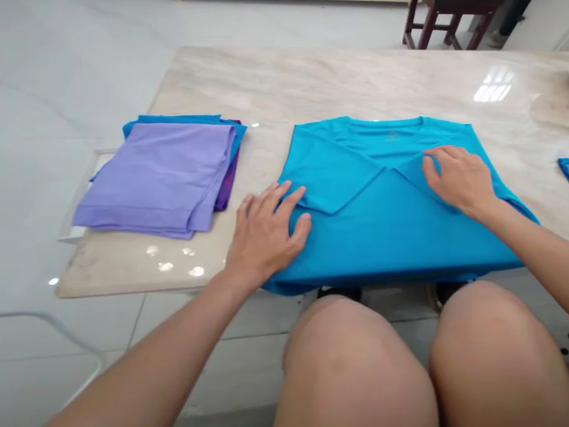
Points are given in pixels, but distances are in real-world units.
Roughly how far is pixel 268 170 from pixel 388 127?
0.254 metres

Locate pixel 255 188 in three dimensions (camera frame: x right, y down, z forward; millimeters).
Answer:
(-46, -58, 557)

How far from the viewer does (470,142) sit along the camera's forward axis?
1.683 ft

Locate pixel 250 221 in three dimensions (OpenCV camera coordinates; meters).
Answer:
(-0.044, 0.013, 0.498)

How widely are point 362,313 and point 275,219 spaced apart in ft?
0.720

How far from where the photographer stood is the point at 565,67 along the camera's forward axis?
1.846 feet

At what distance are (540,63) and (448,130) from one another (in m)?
0.467

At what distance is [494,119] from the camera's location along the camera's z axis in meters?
0.538

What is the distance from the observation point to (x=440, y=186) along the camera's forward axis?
0.427 metres

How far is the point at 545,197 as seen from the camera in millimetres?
456

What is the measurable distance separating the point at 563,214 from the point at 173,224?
0.627m

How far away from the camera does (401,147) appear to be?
529mm

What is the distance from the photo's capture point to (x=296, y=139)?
0.588 meters

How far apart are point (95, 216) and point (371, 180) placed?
1.352 ft

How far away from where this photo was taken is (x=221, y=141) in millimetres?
551

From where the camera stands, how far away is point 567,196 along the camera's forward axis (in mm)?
442

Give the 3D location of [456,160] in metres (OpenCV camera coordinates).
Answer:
(0.249, -0.097, 0.405)
